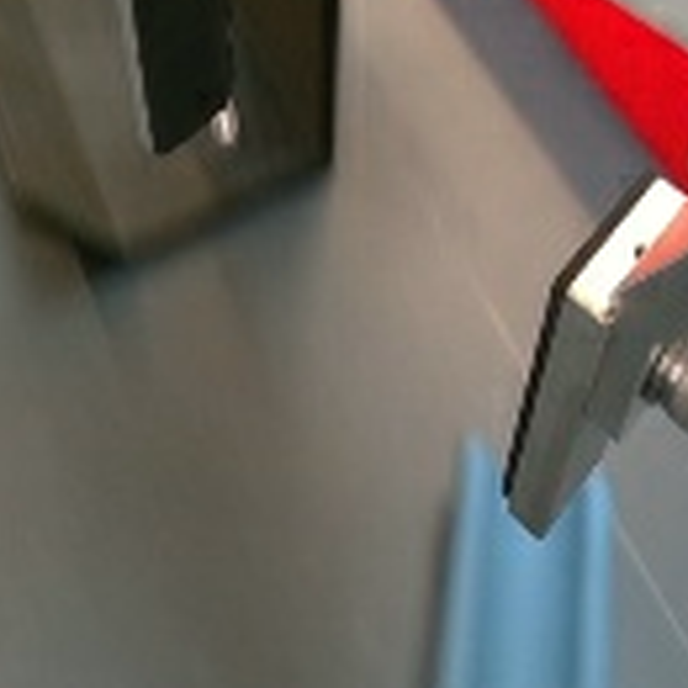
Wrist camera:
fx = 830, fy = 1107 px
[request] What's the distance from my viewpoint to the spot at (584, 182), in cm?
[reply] Around 29.6 cm
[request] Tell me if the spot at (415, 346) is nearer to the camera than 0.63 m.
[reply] Yes
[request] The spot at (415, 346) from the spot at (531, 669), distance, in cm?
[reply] Around 8.7 cm
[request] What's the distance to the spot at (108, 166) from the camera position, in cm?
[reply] Around 27.9 cm
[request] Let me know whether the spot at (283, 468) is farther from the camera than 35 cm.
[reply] No
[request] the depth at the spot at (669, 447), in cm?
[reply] Around 24.8 cm
